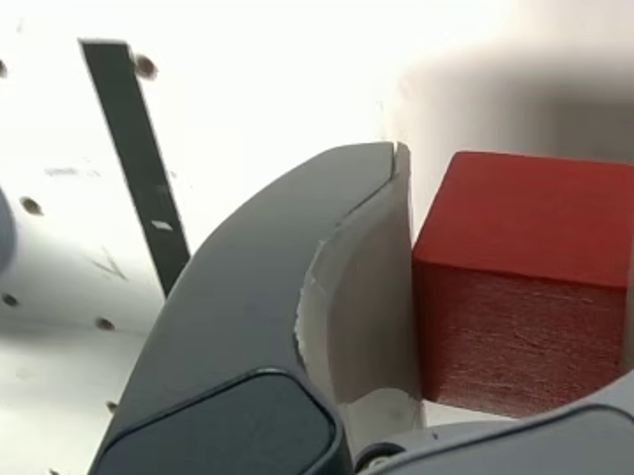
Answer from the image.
[INFO] deeper of the strip seen at 138,159 and the spot at pixel 53,468: spot at pixel 53,468
[INFO] closer: the red cube seen at 525,278 or the spot at pixel 391,15: red cube seen at 525,278
[INFO] lens-to-spot at pixel 136,136 distance (inches): 11
